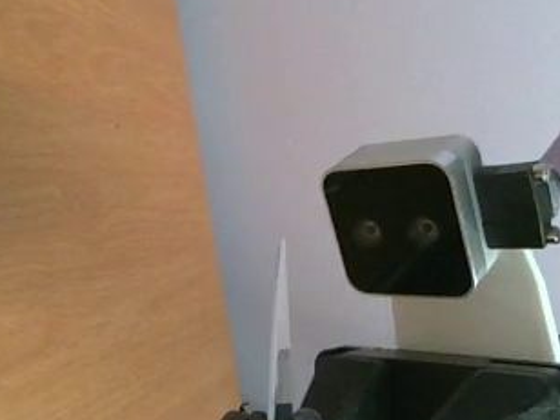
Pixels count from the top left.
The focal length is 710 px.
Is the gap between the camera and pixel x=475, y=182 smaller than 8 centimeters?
no
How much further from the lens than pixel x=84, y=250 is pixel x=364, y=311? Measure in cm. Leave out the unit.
25.9
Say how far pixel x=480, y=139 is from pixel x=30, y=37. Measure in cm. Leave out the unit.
44.0
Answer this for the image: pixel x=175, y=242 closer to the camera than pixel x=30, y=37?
no
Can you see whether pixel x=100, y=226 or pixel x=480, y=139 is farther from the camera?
pixel x=480, y=139
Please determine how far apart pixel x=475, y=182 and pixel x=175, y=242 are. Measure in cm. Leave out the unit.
46.4
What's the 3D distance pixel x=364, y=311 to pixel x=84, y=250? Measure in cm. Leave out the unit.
34.7
